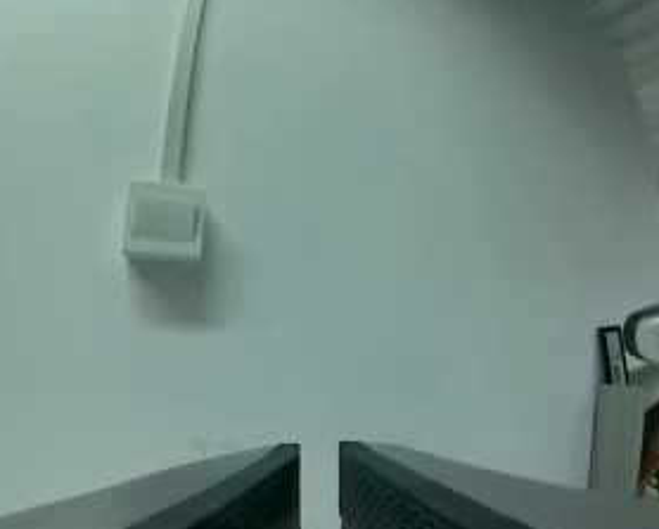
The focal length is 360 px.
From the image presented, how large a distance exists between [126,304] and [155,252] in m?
0.076

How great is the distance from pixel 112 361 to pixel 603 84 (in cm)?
175.2

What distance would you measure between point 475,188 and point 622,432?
28.29 inches

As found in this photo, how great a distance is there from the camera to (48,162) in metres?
0.344

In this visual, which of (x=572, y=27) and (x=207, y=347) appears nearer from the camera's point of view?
(x=207, y=347)

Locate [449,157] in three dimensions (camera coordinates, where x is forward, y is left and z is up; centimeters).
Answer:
(63.0, -22.0, 19.7)

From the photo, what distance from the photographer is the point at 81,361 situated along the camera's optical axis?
338 mm

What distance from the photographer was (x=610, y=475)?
695 millimetres

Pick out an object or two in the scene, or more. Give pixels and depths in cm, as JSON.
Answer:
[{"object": "socket box", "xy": [167, 221], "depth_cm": 36.4}]

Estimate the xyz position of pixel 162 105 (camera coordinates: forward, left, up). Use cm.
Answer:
(41.3, 21.2, 20.5)

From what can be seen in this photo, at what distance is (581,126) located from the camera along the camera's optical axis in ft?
3.110

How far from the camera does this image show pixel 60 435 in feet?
1.030

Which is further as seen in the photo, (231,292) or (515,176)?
(515,176)

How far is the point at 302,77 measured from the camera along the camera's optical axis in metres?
0.513

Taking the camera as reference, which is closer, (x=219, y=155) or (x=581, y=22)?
(x=219, y=155)

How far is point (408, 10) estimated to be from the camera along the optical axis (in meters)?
0.653

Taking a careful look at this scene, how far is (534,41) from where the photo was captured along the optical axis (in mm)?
902

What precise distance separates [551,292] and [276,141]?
0.662 meters
